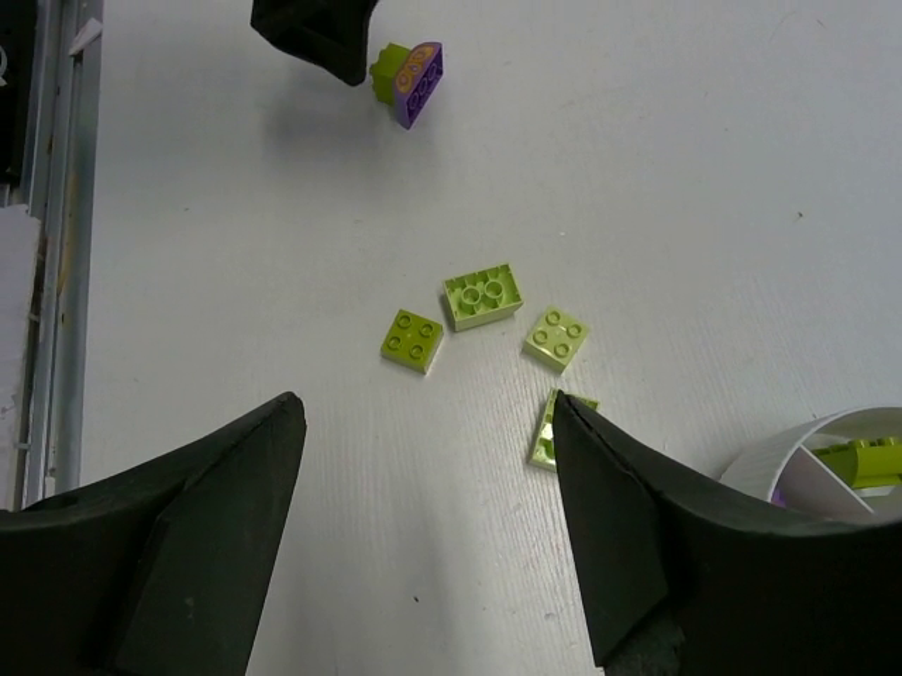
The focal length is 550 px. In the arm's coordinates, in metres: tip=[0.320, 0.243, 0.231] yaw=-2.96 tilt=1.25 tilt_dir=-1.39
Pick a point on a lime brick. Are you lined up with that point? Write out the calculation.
Lime brick: pixel (867, 458)
Spot straight below the gripper: (439, 492)
Gap right in the picture ~ 0.221 m
Gap up in the picture ~ 0.010 m
Picture right, in the arm's axes = (cos(yaw), sin(yaw)) = (cos(-2.96), sin(-2.96)) = (-0.984, -0.181)
Picture up, in the arm's axes = (-sin(yaw), cos(yaw)) = (0.181, -0.984)
Move = gap right * picture right + gap up * picture up = 0.221 * (-0.984, -0.181) + 0.010 * (0.181, -0.984) = (-0.216, -0.050) m
Goal = tip + move = (0.320, 0.243) + (-0.216, -0.050) = (0.104, 0.193) m
Length of the move = sqrt((-0.216)**2 + (-0.050)**2) = 0.222 m
Lined up (within 0.02 m)? 0.222 >= 0.02, so no
